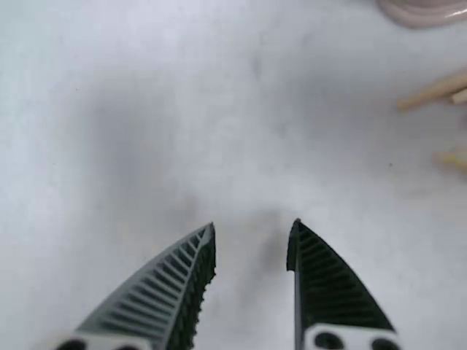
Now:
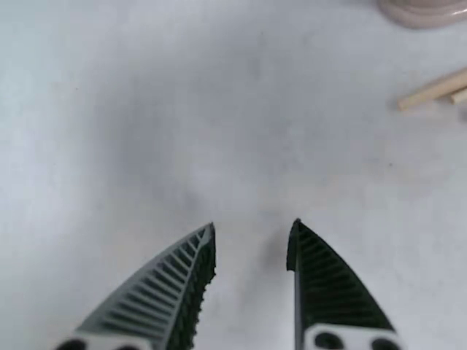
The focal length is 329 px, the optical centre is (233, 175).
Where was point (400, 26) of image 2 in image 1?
[400, 26]
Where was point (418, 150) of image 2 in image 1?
[418, 151]
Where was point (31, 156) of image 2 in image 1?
[30, 155]
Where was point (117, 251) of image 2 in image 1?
[117, 250]
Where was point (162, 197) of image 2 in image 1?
[162, 197]
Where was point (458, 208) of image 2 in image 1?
[457, 209]
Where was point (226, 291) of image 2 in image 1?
[226, 290]
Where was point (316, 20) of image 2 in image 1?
[316, 20]
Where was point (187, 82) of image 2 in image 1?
[187, 82]
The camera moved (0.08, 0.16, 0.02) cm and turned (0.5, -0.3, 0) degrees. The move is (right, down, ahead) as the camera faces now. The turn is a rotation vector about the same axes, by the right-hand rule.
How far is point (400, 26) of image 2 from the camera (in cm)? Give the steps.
Same point in image 1: (400, 26)
Lens distortion: small
With the camera's turn undone = (400, 26) rotated by (-0.5, 0.3, 0) degrees = (402, 29)
Parallax in y = 29 − 26 = 3 px, too small to triangulate
Depth ≈ 15.7 cm
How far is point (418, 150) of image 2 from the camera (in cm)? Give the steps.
Same point in image 1: (418, 151)
Lens distortion: small
With the camera's turn undone = (418, 151) rotated by (-0.5, 0.3, 0) degrees = (420, 154)
Parallax in y = 154 − 150 = 4 px, too small to triangulate
Depth ≈ 15.2 cm
